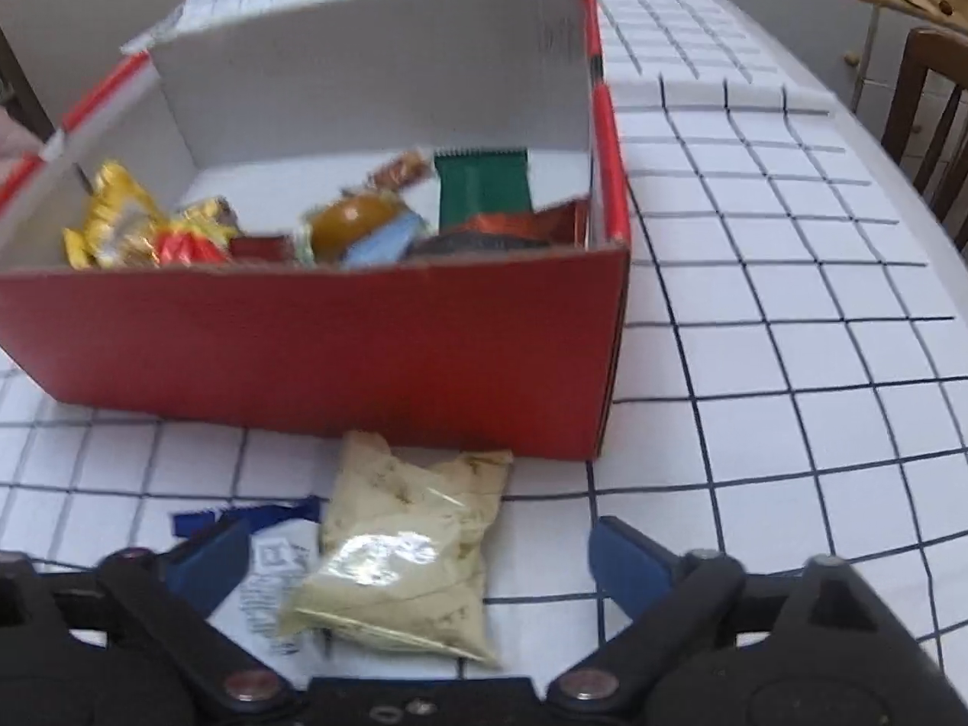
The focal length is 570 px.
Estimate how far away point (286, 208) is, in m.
0.33
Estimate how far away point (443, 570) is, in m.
0.16
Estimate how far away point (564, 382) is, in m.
0.16
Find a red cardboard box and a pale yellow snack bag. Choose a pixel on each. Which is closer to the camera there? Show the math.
Red cardboard box: pixel (272, 111), depth ≈ 33.0 cm
Pale yellow snack bag: pixel (398, 580), depth ≈ 16.2 cm
Depths: 16.2 < 33.0
Closer to the camera: pale yellow snack bag
